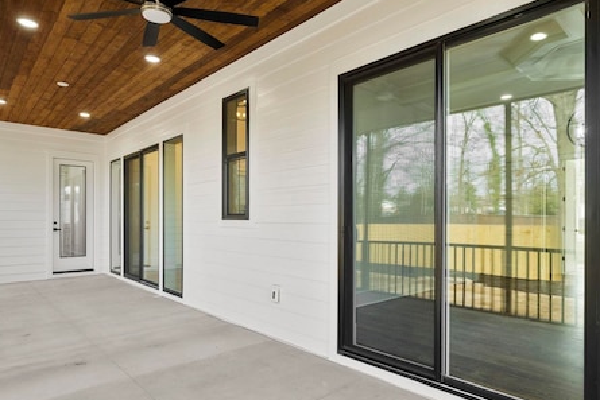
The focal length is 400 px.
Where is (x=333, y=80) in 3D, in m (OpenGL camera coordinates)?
(0.27, 0.98, -3.29)

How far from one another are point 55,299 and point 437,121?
5.46 meters

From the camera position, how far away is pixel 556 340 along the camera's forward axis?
10.9 feet

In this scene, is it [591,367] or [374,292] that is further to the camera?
[374,292]

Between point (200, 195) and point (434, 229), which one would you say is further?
point (200, 195)

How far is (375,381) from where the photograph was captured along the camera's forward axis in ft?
9.29

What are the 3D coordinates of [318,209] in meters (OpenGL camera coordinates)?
(0.16, -0.08, -3.39)

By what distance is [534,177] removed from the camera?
3626 millimetres

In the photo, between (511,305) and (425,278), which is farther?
(511,305)

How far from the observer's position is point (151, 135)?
618 cm

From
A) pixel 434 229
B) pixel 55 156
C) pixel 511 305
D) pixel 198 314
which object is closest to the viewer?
pixel 434 229

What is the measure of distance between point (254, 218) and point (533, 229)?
2.68 m

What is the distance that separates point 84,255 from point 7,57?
4.63m

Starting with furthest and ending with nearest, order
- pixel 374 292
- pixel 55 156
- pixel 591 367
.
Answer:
pixel 55 156, pixel 374 292, pixel 591 367

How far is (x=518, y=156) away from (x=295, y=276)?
2306mm

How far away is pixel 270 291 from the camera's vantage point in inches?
153

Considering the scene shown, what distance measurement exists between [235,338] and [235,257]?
2.98 ft

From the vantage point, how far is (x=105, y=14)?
252 centimetres

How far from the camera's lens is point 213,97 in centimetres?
475

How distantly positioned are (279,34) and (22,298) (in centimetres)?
509

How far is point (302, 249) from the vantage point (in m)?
3.54

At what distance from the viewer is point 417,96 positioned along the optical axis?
2857 mm

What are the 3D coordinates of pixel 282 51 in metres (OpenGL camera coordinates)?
(-0.17, 1.40, -3.77)
